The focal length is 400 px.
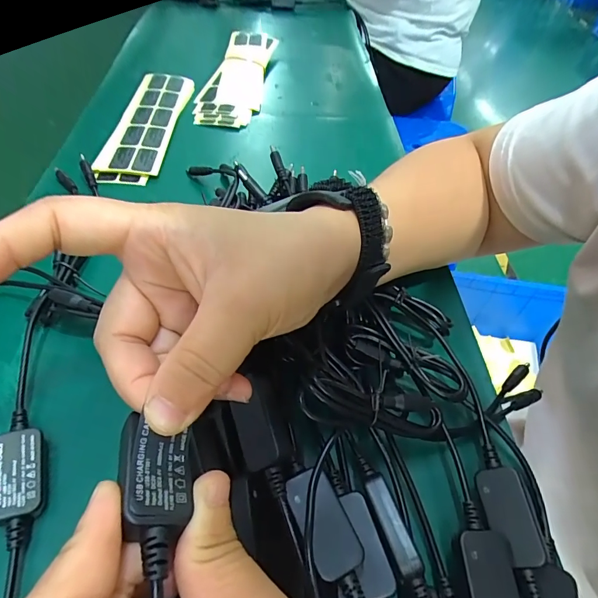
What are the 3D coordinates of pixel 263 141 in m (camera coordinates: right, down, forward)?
(-0.039, -0.172, 0.440)

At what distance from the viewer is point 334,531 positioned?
17.2 centimetres

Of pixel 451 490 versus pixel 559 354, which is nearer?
pixel 451 490

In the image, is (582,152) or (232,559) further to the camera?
(582,152)

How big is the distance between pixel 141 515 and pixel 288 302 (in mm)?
79

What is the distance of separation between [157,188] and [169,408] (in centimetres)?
29.0

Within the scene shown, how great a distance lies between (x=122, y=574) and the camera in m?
0.113

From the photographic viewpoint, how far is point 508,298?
41.89 inches

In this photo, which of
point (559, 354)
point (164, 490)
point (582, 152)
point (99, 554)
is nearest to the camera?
point (99, 554)

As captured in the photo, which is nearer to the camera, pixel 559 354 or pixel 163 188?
pixel 559 354

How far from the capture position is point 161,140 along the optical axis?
1.315ft

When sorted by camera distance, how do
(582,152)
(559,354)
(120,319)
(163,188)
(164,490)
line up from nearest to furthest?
1. (164,490)
2. (120,319)
3. (582,152)
4. (559,354)
5. (163,188)

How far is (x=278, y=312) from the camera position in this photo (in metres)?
0.141

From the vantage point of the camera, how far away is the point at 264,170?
0.434 m

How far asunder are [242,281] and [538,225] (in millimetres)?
207

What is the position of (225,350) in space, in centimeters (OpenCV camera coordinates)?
(-2.4, 1.7, 13.3)

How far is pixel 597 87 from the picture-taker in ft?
0.710

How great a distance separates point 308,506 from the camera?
17.7cm

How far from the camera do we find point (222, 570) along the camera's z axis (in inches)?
4.49

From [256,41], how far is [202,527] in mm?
618

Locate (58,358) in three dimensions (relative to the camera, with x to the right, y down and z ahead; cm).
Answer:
(-15.1, 3.7, 25.3)

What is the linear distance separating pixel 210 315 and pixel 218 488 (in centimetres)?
5.6

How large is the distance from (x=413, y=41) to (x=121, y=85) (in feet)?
2.635
